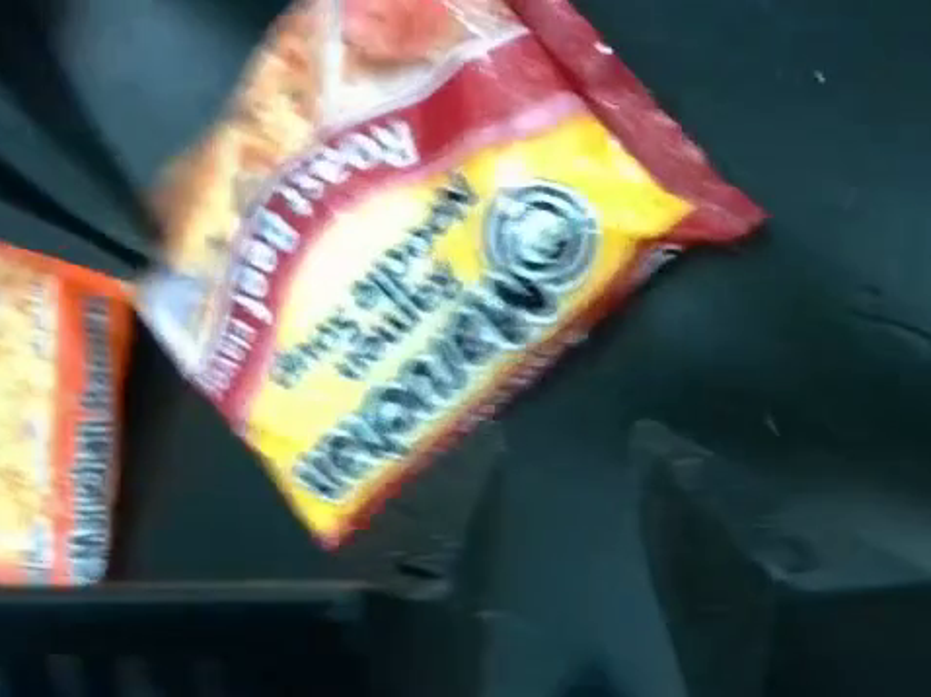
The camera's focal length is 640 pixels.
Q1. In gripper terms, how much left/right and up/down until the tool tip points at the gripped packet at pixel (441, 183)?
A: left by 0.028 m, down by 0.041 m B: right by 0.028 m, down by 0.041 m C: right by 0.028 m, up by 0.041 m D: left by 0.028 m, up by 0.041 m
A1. D

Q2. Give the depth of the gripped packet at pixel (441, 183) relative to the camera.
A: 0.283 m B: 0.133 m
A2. B

